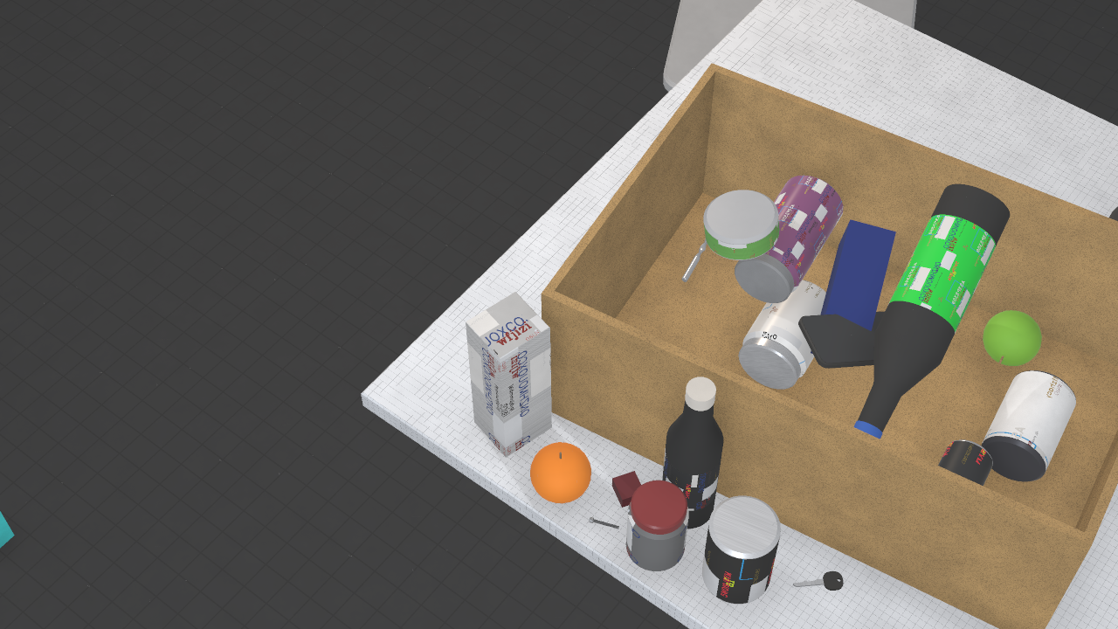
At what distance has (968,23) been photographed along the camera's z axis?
356.7cm

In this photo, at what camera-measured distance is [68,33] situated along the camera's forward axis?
356.1 centimetres

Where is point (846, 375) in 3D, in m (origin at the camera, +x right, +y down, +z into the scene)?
(0.341, 0.072, 1.836)

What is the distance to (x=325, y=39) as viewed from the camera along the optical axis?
3545 mm

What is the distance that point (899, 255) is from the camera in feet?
6.237

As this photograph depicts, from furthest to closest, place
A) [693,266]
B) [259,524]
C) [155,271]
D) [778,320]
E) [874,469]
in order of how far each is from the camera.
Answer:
[155,271] → [259,524] → [693,266] → [778,320] → [874,469]

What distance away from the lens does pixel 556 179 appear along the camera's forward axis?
3284mm

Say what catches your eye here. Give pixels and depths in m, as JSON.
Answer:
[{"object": "can", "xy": [741, 224], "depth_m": 1.750}]

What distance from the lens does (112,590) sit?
2.712 metres

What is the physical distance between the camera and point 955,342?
1.864 metres

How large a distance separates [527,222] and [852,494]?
1693 mm

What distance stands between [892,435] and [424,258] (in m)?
1.542

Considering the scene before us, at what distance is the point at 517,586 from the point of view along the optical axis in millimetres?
2712

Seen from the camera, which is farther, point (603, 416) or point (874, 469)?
point (603, 416)

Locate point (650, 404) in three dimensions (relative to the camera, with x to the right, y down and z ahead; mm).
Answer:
(99, 98, 1685)

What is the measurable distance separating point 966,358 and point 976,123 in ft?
1.301

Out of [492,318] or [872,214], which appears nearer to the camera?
[492,318]

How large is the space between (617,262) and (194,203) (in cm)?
167.9
